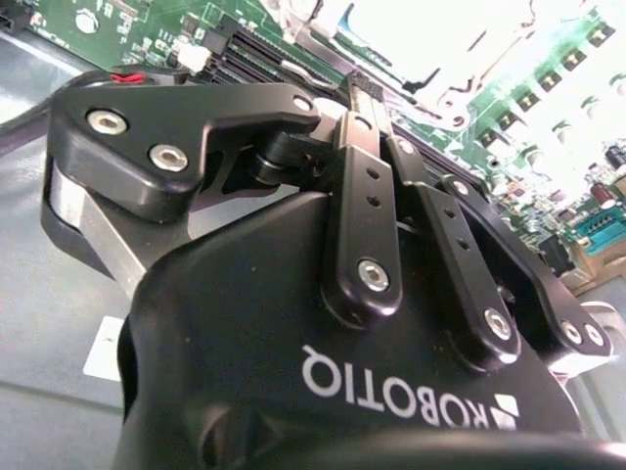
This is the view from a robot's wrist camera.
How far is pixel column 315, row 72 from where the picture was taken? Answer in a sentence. The distance between the lens and pixel column 315, row 72 is 6.1 inches.
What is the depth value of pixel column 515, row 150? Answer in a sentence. From where the picture was taken, pixel column 515, row 150 is about 7.0 inches away.
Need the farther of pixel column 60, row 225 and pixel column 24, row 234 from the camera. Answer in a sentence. Between pixel column 60, row 225 and pixel column 24, row 234, the more distant from the lens is pixel column 24, row 234.
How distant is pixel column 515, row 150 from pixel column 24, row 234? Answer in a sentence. As the crow flies, pixel column 24, row 234 to pixel column 515, row 150 is 7.5 inches.
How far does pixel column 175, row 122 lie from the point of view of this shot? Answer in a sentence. From the lens, pixel column 175, row 122 is about 3.0 inches away.
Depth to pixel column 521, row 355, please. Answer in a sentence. Pixel column 521, row 355 sits 2.9 inches from the camera.
